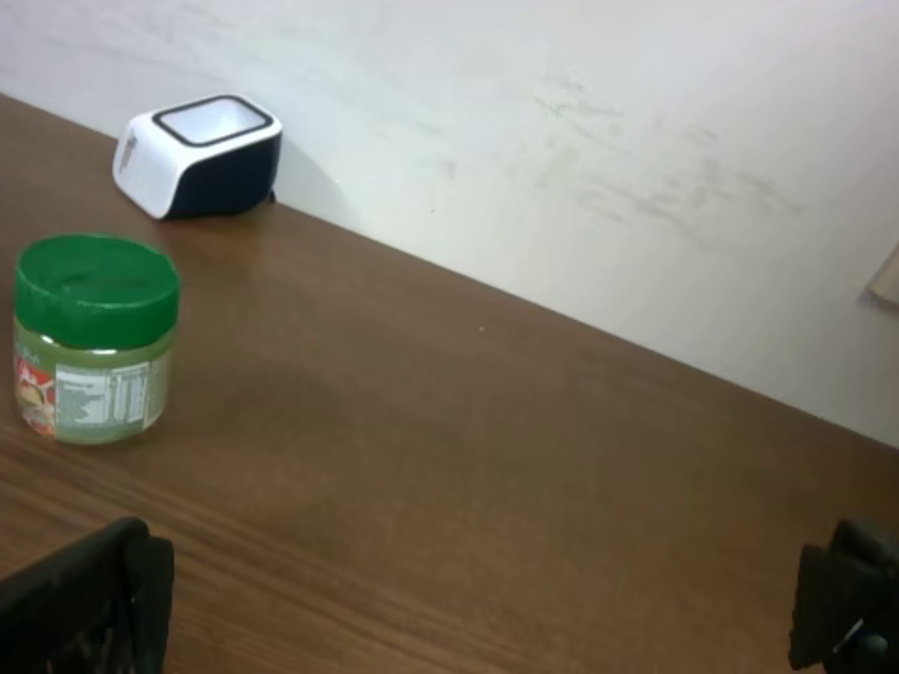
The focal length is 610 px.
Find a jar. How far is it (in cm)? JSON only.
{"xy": [98, 283], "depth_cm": 26.6}
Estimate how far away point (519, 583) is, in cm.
31.8
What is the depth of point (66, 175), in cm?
52.1
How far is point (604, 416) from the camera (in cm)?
49.4
